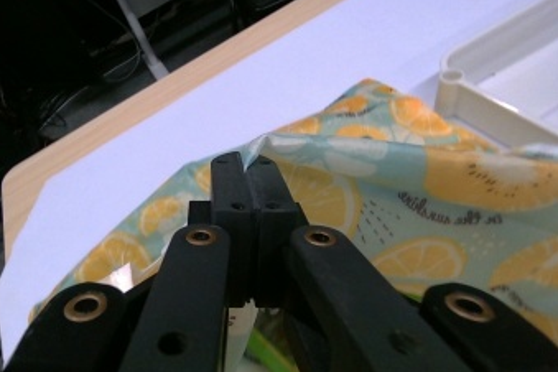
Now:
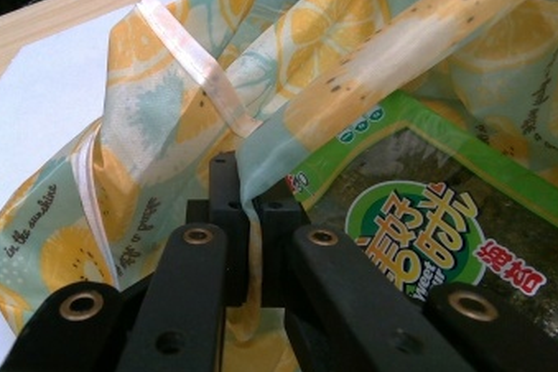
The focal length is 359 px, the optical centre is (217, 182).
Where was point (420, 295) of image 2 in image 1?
hidden
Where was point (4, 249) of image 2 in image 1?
hidden
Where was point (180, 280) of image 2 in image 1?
on the gripper
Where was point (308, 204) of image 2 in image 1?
hidden
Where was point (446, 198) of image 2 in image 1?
hidden
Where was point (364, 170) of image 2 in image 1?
hidden
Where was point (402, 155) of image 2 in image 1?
hidden
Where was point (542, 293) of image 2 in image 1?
hidden
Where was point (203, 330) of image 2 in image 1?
on the gripper
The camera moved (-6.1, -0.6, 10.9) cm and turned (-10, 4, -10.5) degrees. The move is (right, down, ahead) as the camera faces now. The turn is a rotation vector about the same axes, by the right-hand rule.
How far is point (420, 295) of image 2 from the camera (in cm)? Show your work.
Same point in image 1: hidden, so can't triangulate
Depth by eye: about 12.8 cm
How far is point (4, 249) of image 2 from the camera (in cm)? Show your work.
Same point in image 1: hidden, so can't triangulate
Depth by eye: about 14.5 cm
